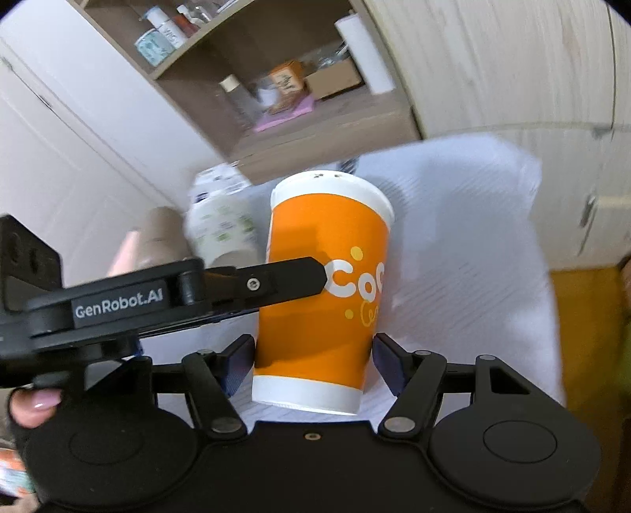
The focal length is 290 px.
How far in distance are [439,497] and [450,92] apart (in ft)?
1.654

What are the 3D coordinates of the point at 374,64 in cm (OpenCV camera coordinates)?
(12.0, -41.5, 45.7)

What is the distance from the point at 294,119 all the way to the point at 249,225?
1.592 feet

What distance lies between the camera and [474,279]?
167 millimetres

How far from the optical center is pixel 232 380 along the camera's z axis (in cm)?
10.4

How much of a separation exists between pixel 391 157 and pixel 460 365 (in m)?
0.231

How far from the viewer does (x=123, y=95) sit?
88.2 centimetres

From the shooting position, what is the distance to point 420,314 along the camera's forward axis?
17.5cm

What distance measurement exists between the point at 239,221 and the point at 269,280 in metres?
0.160

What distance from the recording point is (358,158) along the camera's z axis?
0.288 metres

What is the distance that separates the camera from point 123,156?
1198mm

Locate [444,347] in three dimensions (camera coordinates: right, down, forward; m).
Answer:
(0.077, 0.042, 0.157)

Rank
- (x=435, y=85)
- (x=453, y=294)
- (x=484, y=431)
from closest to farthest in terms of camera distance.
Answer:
(x=484, y=431)
(x=453, y=294)
(x=435, y=85)

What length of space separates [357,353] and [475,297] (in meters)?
0.089

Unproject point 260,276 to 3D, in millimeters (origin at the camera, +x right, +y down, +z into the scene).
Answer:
(-21, 0, 118)

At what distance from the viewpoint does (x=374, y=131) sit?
1.681ft

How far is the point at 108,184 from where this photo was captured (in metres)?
1.141

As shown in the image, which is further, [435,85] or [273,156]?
[273,156]

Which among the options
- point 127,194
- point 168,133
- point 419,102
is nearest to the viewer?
point 419,102

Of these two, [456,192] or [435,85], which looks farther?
[435,85]

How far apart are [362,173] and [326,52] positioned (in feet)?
1.997

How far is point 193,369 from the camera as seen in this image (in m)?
0.081

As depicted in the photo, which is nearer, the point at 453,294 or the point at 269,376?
the point at 269,376
